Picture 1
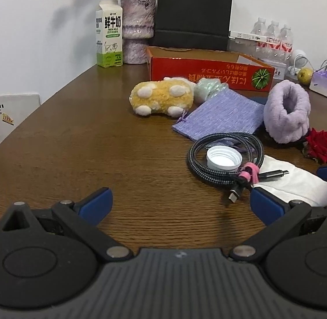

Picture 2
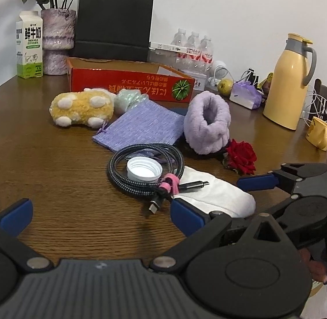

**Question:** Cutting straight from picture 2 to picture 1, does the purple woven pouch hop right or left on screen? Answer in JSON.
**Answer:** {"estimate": "right"}

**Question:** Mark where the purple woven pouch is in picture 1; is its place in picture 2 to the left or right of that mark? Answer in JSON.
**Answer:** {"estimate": "left"}

